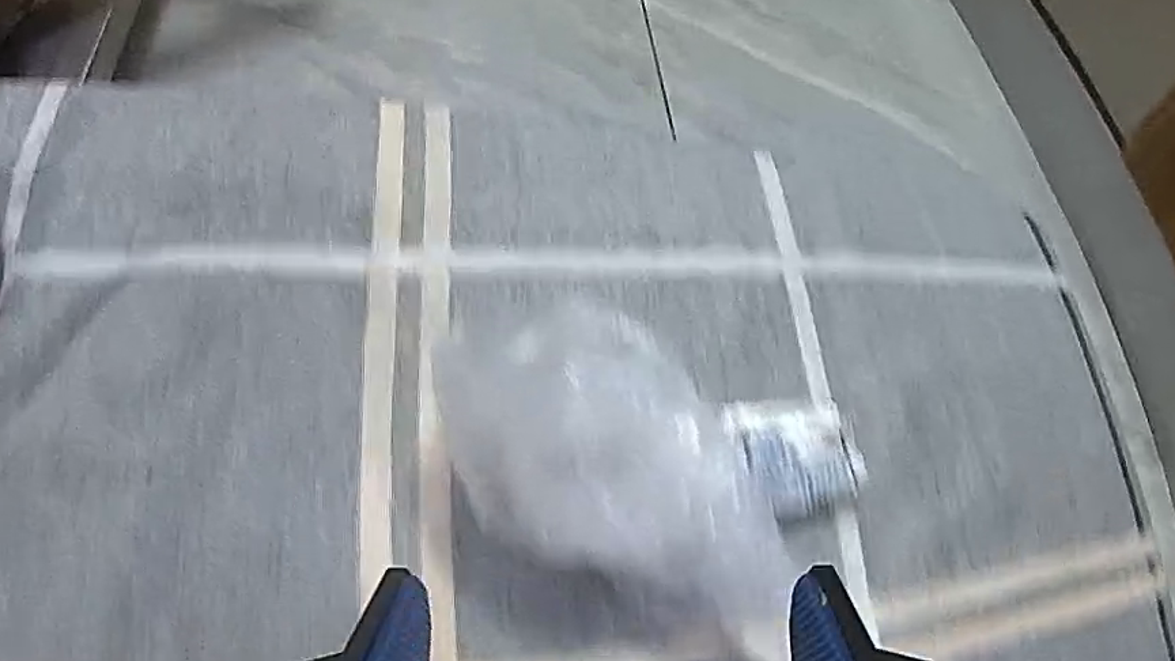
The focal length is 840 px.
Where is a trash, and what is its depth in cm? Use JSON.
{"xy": [588, 446], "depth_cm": 16.6}
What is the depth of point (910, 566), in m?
0.233
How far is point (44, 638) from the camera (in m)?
0.153
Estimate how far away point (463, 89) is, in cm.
58.9
